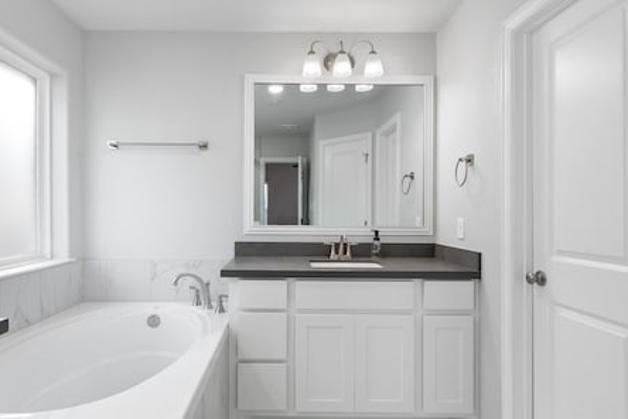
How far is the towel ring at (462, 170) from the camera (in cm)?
245.9
